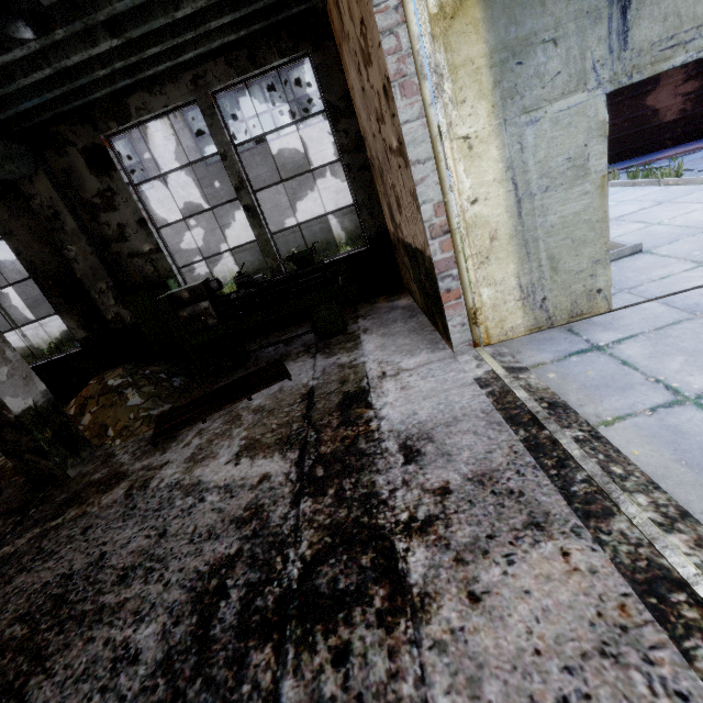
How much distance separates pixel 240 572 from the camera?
98.2 inches

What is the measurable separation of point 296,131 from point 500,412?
15.4 meters

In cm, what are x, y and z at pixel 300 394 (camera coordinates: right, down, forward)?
(-66, 56, 456)

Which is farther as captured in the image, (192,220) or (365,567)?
(192,220)

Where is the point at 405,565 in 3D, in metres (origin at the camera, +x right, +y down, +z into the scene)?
(0.33, 1.31, 2.15)

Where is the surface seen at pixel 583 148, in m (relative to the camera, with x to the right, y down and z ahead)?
(2.11, -1.84, 3.20)

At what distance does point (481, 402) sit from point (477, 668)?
2010mm

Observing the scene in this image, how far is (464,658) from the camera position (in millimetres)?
1671

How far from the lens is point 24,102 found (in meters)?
4.77

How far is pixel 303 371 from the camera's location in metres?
5.16

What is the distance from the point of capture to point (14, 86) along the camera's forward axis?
4344 millimetres

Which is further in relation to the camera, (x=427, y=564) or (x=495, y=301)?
(x=495, y=301)

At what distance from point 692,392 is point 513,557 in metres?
2.04

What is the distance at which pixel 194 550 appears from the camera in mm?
2811

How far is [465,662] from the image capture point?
5.43ft

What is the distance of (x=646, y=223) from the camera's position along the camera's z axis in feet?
20.3

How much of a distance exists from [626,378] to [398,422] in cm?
203

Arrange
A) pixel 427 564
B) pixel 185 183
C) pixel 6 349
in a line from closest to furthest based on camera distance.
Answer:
pixel 427 564
pixel 6 349
pixel 185 183

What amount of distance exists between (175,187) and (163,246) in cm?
1060

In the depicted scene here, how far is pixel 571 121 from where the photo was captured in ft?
10.2

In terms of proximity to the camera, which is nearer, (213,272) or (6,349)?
(6,349)

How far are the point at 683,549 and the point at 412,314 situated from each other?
4.33 meters

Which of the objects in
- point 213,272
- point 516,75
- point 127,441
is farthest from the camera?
point 213,272
